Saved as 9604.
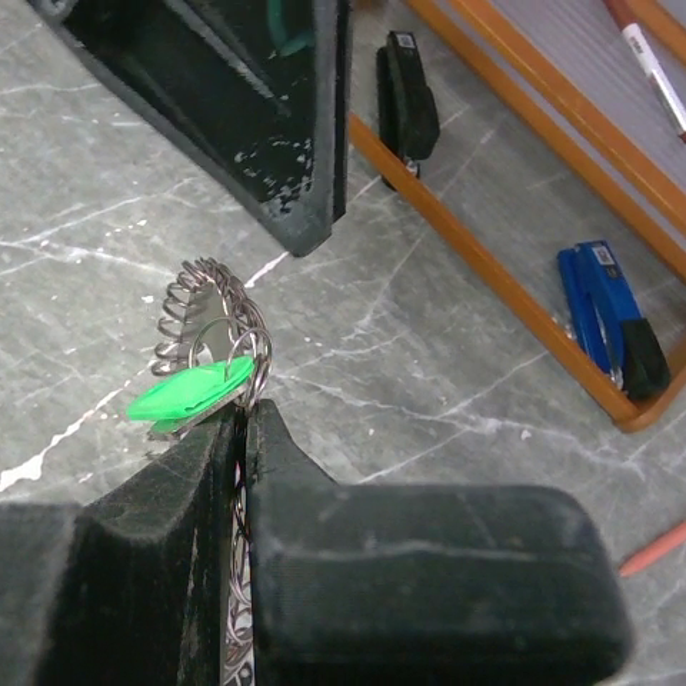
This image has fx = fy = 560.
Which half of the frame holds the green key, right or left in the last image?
Left.
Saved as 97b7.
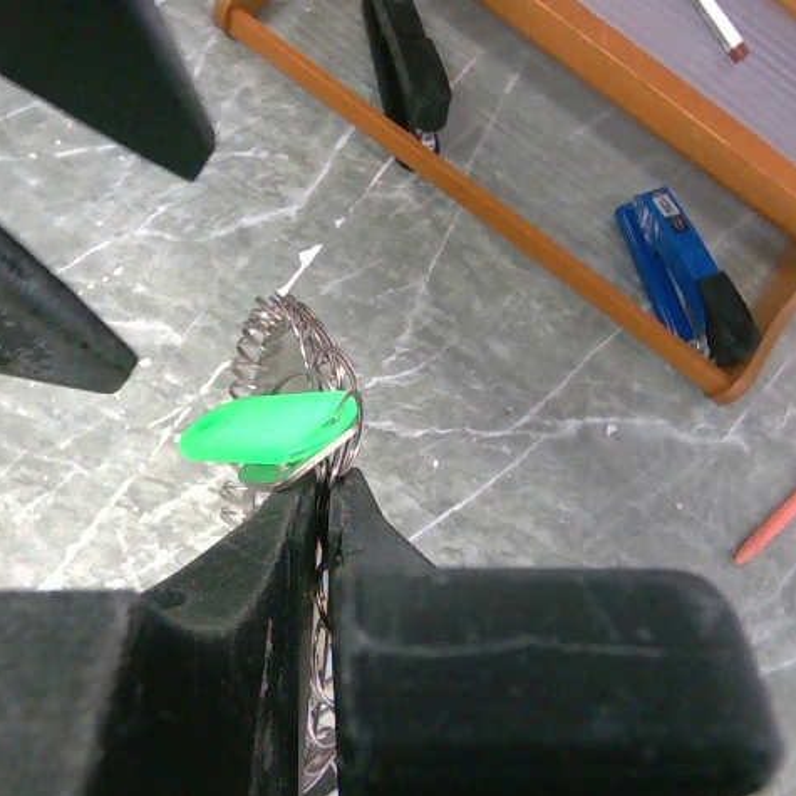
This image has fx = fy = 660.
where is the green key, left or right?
Left.
